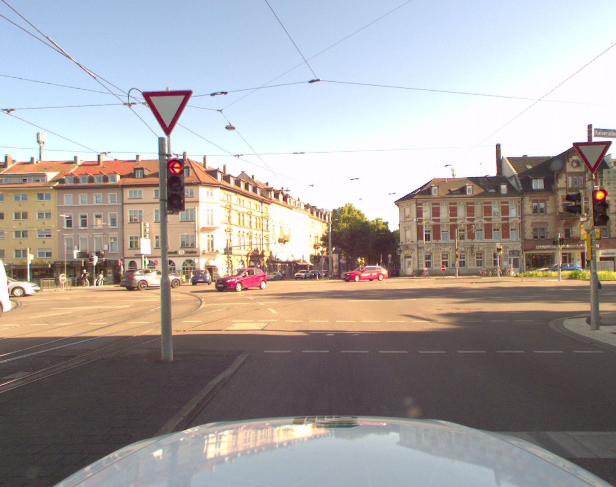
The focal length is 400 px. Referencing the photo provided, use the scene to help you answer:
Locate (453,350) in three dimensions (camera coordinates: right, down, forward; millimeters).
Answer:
(2596, 1886, 6879)

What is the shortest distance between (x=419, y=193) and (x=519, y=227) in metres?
15.0

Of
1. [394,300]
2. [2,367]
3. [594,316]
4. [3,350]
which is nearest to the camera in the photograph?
[2,367]

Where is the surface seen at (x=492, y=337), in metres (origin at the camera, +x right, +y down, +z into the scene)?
(3.88, 1.95, 8.11)

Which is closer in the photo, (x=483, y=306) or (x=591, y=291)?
(x=483, y=306)

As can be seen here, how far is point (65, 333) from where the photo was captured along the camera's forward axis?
368 inches

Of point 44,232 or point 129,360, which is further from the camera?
point 44,232

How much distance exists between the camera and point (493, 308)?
520 inches

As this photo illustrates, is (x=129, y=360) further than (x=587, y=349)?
No

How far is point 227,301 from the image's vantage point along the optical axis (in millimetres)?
17188

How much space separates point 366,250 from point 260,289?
51.2 m

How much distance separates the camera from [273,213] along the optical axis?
260ft

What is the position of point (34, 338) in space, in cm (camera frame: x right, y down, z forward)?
(-584, 202, 860)

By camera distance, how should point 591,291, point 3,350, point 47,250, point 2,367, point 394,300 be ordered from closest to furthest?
point 2,367, point 3,350, point 394,300, point 591,291, point 47,250

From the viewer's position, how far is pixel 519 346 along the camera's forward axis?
23.5ft

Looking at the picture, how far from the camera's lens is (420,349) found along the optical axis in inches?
280

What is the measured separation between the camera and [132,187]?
196ft

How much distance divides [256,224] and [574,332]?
6622 cm

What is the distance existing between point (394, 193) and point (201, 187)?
1658 inches

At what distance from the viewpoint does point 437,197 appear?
56900 mm

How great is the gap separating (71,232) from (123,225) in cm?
776

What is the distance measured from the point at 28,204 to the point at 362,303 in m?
62.7

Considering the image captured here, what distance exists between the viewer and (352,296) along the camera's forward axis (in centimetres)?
1854
